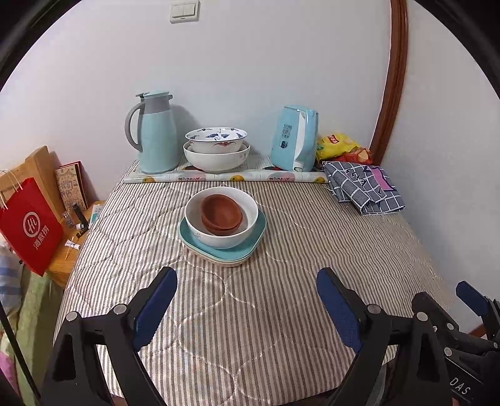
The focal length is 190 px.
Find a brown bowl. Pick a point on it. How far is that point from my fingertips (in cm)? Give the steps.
Where the fingertips would meet: at (246, 267), depth ~ 13.1 cm
Brown bowl: at (221, 213), depth ~ 33.8 cm
Ahead = object depth - fingertip depth = 33.8 - 13.1 = 20.7 cm
Right of the fingertips ~ -4.5 cm
Down from the fingertips ~ -4.1 cm
Total distance = sqrt(ahead**2 + right**2 + down**2) = sqrt(20.7**2 + (-4.5)**2 + (-4.1)**2) = 21.6 cm
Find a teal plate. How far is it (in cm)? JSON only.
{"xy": [238, 253], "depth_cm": 31.1}
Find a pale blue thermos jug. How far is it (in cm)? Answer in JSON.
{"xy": [157, 146], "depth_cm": 47.2}
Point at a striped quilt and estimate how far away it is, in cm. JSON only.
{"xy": [249, 333], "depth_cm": 23.9}
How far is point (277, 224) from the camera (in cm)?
40.9
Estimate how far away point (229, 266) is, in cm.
31.2
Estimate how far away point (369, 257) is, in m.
0.36
